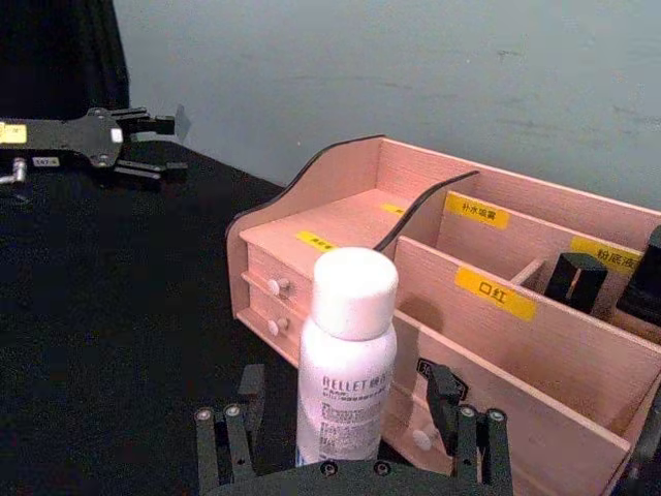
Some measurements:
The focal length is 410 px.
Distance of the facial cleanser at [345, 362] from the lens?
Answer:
6.4 inches
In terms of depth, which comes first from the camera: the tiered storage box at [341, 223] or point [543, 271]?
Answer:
point [543, 271]
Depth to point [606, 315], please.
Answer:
10.2 inches
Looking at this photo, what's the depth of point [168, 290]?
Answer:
15.5 inches
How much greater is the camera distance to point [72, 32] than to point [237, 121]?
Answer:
5.1 inches
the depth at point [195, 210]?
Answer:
22.2 inches
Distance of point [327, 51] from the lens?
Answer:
20.4 inches
